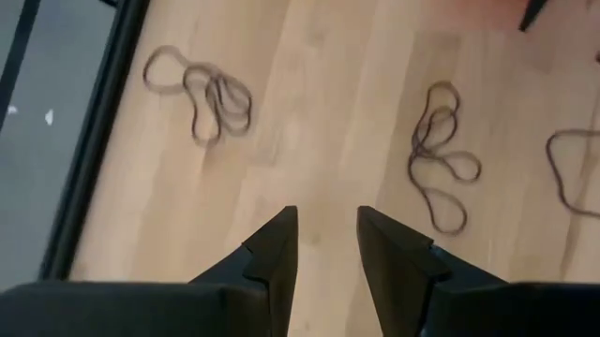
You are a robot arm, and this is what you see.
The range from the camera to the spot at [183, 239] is 32.4 centimetres.
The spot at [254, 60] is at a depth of 33.2 centimetres.
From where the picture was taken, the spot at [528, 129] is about 30.4 centimetres away.
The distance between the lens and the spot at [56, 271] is 32.1 centimetres.
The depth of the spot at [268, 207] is 31.9 centimetres.
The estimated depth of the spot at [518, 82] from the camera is 30.8 centimetres.
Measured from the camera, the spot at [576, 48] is 30.6 centimetres away.
